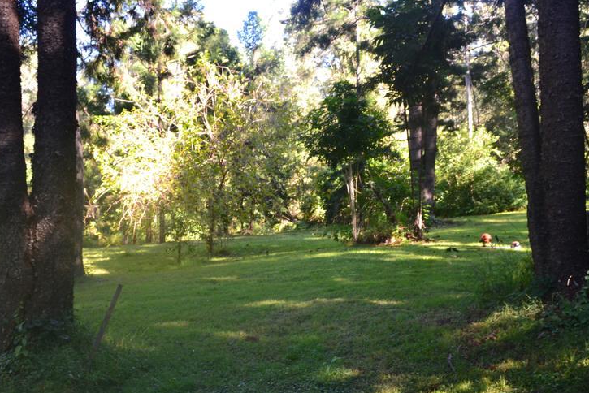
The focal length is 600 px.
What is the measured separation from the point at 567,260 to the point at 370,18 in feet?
23.8

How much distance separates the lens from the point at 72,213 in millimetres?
6336

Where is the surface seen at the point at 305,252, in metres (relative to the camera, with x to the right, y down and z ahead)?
(0.27, 1.41, 15.23)

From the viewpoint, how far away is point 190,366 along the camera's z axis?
6.12 m

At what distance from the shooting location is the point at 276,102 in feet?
54.2

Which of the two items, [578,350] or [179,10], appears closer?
[578,350]

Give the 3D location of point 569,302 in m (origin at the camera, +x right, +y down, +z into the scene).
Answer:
(2.57, 0.99, 5.67)

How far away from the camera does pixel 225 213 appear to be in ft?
51.1

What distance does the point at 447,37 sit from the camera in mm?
10303

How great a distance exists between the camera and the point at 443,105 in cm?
1382

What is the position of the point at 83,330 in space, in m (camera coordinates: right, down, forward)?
(-2.17, 1.37, 6.09)

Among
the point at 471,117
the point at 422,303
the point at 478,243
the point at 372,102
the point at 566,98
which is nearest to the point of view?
the point at 566,98

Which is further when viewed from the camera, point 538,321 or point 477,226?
point 477,226

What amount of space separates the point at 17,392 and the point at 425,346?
12.6 ft

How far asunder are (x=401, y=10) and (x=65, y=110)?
6619 millimetres

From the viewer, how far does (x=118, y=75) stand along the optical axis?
14.4 metres

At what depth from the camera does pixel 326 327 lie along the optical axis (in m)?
7.07

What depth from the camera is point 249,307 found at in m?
8.57

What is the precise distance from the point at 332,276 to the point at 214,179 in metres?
5.80

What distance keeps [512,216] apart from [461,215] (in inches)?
138

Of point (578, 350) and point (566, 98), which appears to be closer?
point (578, 350)

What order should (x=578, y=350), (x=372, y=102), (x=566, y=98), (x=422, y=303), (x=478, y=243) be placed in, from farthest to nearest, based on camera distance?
(x=372, y=102), (x=478, y=243), (x=422, y=303), (x=566, y=98), (x=578, y=350)

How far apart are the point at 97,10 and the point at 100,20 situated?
0.26m
